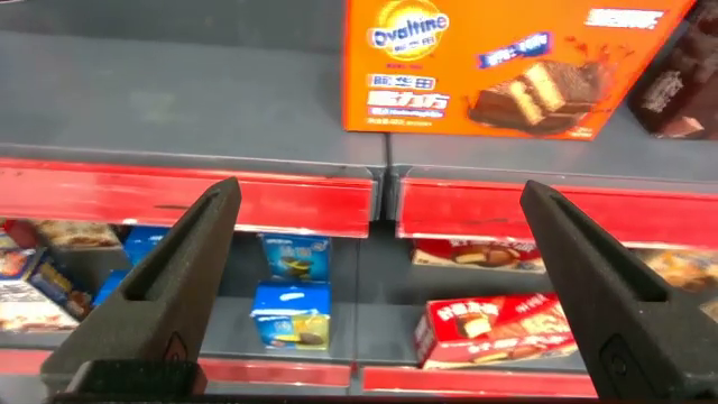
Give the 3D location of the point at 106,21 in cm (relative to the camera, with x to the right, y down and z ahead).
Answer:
(-22.9, -16.4, 33.7)

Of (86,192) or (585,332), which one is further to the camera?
(86,192)

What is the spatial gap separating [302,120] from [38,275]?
444 millimetres

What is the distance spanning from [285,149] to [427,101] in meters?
0.10

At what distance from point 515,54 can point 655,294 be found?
0.17 meters

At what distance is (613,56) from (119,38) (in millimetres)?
374

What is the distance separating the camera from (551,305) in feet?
1.57

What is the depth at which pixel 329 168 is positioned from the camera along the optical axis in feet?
0.76

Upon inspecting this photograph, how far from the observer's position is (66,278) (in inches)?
19.99

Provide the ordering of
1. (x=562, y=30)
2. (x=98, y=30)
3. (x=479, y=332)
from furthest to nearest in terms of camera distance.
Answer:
(x=479, y=332) → (x=98, y=30) → (x=562, y=30)

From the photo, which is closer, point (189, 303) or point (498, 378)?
point (189, 303)

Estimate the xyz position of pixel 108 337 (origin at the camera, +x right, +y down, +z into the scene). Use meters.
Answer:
(-0.045, 0.025, 0.067)

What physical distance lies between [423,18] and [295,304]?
36.3cm

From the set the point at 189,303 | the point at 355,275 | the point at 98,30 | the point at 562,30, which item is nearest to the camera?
the point at 189,303

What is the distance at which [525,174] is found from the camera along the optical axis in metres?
0.23

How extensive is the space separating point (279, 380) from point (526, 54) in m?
0.53

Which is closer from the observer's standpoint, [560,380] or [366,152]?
[366,152]

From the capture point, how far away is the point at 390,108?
0.764 ft

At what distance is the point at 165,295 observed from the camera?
0.08 m

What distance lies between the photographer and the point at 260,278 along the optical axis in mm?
599

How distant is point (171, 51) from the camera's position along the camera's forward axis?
0.31 meters

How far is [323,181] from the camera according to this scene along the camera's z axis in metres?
0.23

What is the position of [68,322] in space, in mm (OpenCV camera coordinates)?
(-403, 170, 517)
